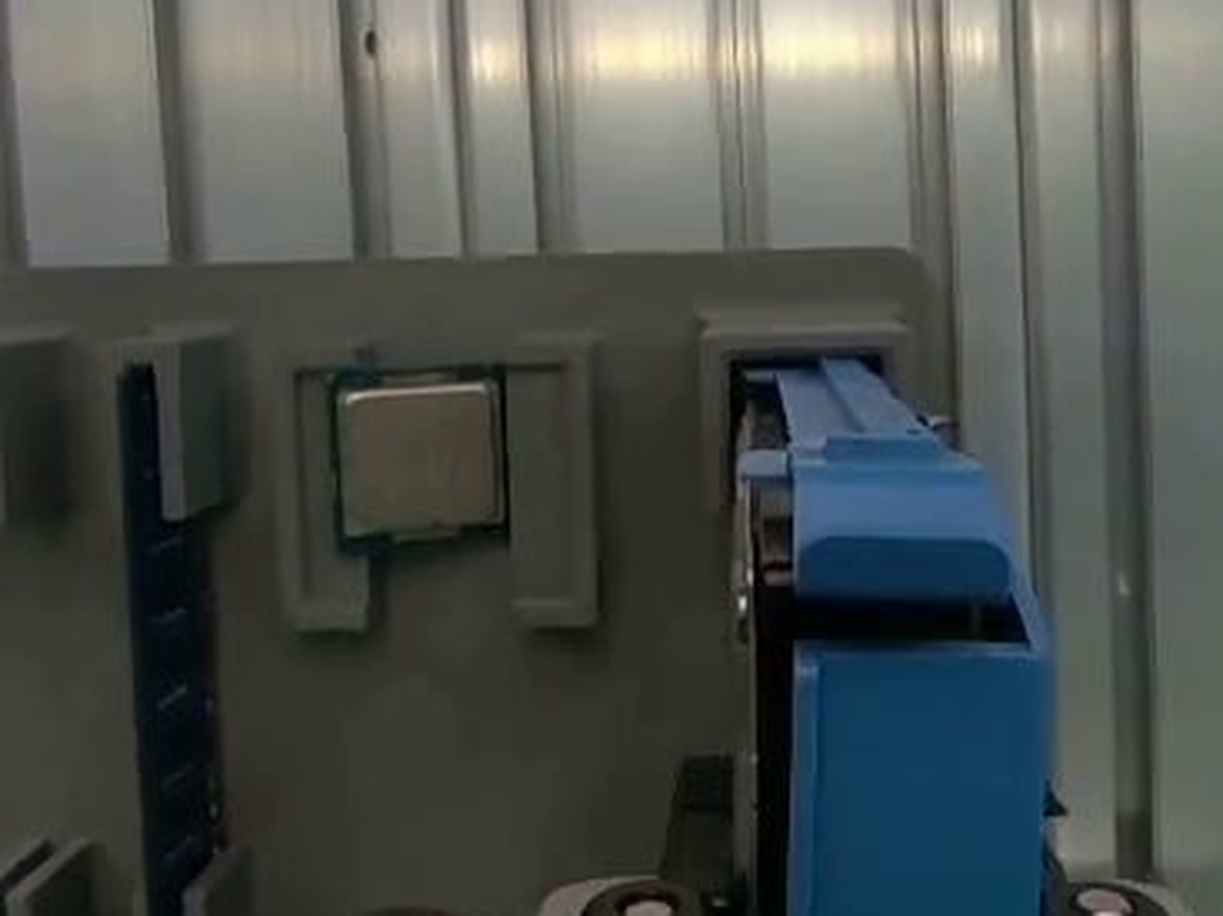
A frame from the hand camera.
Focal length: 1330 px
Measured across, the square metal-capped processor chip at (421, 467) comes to 33 millimeters.
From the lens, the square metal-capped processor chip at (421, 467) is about 269 millimeters away.
